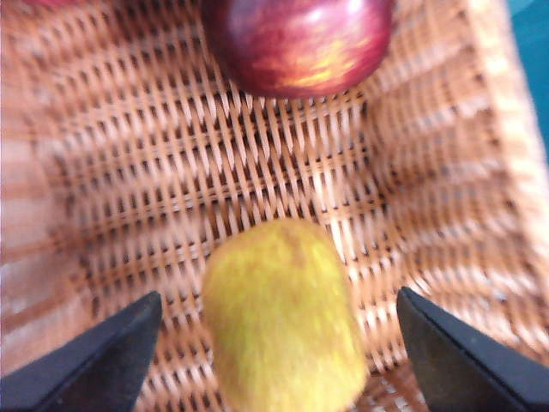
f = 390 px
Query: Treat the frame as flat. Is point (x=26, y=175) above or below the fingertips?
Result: above
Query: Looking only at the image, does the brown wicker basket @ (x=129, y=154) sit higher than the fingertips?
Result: yes
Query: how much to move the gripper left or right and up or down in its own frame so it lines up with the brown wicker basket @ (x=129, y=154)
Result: 2.5 inches to the left, 1.3 inches up
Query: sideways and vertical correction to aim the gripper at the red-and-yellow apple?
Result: 0.1 inches to the right, 3.0 inches up
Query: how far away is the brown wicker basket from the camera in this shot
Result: approx. 6.4 inches
